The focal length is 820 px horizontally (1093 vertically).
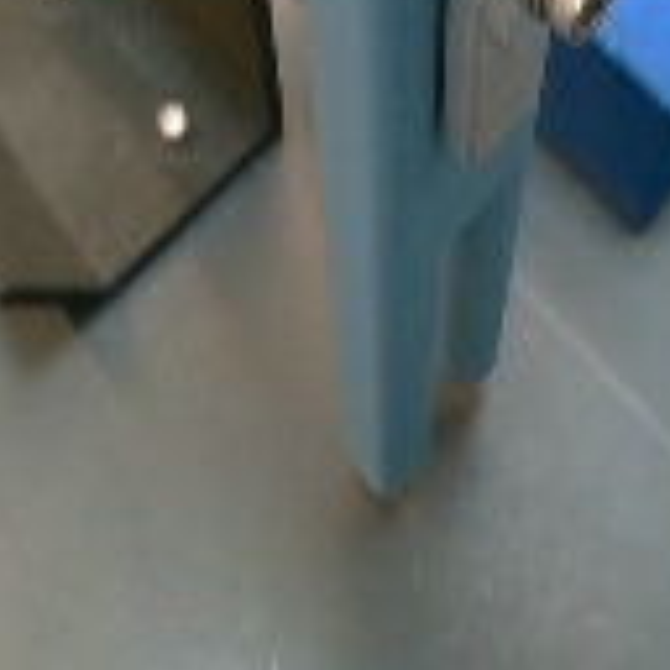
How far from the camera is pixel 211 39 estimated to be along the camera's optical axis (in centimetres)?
29.1

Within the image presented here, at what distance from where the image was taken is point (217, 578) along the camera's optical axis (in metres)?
0.24

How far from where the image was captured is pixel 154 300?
276mm

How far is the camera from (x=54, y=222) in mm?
279

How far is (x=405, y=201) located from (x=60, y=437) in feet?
0.50

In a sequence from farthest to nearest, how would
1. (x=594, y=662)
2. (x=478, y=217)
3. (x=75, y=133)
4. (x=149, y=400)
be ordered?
(x=75, y=133) → (x=149, y=400) → (x=594, y=662) → (x=478, y=217)

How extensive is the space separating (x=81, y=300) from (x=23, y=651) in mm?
83

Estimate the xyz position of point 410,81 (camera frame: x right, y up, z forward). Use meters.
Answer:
(0.013, 0.032, 0.133)

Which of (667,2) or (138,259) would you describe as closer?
(667,2)

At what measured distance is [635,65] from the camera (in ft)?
0.78

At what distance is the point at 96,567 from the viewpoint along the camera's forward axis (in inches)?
9.68

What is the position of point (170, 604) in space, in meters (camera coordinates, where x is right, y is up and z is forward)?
(-0.046, -0.056, 0.241)

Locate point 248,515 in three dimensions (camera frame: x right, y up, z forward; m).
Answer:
(-0.025, -0.039, 0.249)

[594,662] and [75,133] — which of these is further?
[75,133]

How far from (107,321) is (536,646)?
15.3cm

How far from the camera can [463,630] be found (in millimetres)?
233

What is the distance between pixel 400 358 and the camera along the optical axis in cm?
18.5

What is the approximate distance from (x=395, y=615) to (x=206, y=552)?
0.06m

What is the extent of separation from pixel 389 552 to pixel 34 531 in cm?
10.4

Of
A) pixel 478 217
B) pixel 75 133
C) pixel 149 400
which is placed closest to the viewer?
pixel 478 217

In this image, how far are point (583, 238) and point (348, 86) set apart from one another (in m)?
0.16

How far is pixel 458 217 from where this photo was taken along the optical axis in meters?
0.17
